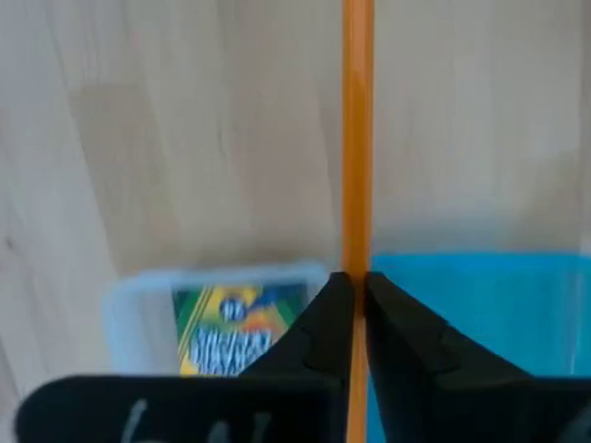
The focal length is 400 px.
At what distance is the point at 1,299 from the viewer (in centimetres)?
26.5

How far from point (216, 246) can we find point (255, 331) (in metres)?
0.059

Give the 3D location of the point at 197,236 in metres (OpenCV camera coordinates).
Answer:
(-0.059, 0.009, 0.244)

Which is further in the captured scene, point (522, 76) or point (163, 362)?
point (163, 362)

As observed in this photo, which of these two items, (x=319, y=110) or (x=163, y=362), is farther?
(x=163, y=362)

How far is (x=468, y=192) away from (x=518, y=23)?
0.092m

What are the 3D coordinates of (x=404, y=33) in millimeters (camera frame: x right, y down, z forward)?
(58, -99, 208)

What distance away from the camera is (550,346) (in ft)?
0.758

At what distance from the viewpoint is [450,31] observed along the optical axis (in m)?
0.205

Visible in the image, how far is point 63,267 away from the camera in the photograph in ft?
0.841

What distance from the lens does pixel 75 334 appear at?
26.8 centimetres

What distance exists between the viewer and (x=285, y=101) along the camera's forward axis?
22.1 centimetres

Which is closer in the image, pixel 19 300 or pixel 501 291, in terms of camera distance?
pixel 501 291

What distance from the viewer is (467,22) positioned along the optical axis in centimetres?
20.4

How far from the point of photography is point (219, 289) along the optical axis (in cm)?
21.5

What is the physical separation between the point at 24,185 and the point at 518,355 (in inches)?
12.51

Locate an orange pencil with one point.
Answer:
[356, 147]

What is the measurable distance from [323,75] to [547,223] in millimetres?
156
